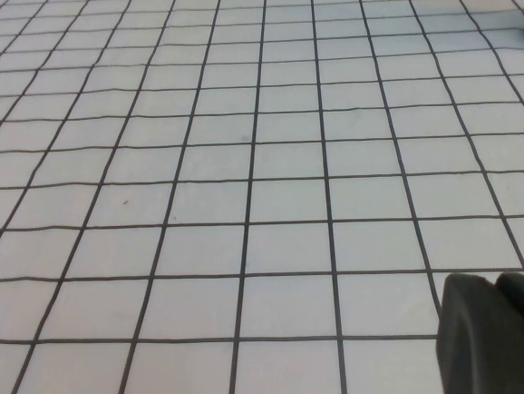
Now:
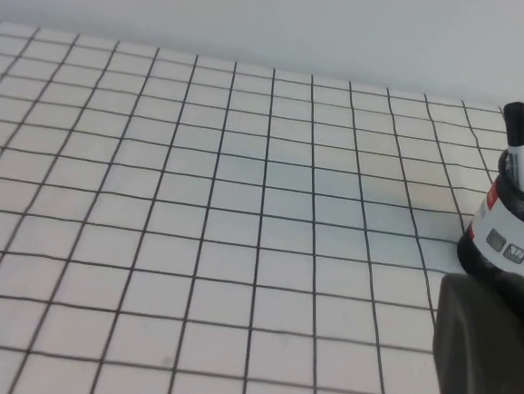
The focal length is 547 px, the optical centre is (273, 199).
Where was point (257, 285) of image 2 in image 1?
[320, 83]
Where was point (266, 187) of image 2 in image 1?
[316, 21]
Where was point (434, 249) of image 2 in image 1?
[500, 35]
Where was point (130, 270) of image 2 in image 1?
[196, 89]
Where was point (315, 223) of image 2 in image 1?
[371, 37]
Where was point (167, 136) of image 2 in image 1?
[212, 4]
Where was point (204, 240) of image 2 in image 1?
[262, 62]
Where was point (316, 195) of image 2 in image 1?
[368, 19]
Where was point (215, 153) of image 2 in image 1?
[261, 8]
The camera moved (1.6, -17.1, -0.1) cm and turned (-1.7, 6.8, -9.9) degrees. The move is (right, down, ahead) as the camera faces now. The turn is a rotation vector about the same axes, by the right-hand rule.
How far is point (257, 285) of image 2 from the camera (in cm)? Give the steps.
In image 1: (320, 83)
Lens distortion: small
With the camera's turn undone = (320, 83) rotated by (1.7, -6.8, 9.9) degrees = (276, 71)
Parallax in y = 71 − 285 = -214 px
Pixels from centre = 71 − 199 = -128 px
Depth = (focal length × move down − pixels from centre × move ahead) / parallax = (547 × (-17.1) − (-128) × (-0.1)) / (-214) = (-9353.7 − 12.8) / (-214) = -9366.5 / (-214) = 43.8 cm
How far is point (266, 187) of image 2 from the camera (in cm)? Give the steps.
In image 1: (316, 21)
Lens distortion: small
With the camera's turn undone = (316, 21) rotated by (1.7, -6.8, 9.9) degrees = (283, 9)
Parallax in y = 9 − 187 = -178 px
Pixels from centre = 9 − 199 = -190 px
Depth = (focal length × move down − pixels from centre × move ahead) / parallax = (547 × (-17.1) − (-190) × (-0.1)) / (-178) = (-9353.7 − 19) / (-178) = -9372.7 / (-178) = 52.7 cm
